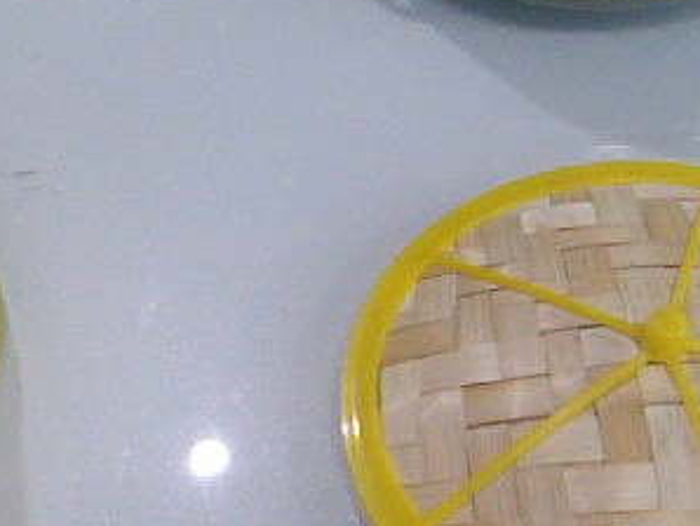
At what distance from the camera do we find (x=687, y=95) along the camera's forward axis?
52.3cm

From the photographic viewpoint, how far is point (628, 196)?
17.84 inches

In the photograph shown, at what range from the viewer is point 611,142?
0.507 m

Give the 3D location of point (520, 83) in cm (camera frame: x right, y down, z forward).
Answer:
(7.8, -8.2, 53.5)

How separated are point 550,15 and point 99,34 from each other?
0.726 feet

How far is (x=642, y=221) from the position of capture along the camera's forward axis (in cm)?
43.9

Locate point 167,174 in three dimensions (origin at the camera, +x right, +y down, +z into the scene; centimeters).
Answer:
(-8.0, -3.9, 51.4)

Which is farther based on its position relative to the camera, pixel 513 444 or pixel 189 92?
pixel 189 92

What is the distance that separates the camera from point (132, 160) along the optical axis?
52.1 centimetres

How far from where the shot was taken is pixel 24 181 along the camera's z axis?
51.7 cm

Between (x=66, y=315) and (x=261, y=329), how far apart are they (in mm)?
80

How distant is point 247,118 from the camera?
0.534 m

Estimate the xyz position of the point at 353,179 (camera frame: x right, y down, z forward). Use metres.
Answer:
(0.002, -0.036, 0.503)

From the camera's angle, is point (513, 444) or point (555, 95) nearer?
point (513, 444)

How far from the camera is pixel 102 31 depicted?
0.582m

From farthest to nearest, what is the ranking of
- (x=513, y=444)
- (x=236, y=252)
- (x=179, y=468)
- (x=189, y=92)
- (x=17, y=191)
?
(x=189, y=92) → (x=17, y=191) → (x=236, y=252) → (x=179, y=468) → (x=513, y=444)

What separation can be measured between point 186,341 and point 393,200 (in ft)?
0.357

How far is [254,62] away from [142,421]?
0.204 m

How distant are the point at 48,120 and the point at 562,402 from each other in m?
0.288

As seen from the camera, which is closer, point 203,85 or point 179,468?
point 179,468

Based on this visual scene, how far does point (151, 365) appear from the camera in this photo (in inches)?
17.59

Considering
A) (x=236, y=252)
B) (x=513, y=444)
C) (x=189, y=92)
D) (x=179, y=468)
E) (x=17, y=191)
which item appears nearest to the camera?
(x=513, y=444)

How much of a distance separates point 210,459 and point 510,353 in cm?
11.5
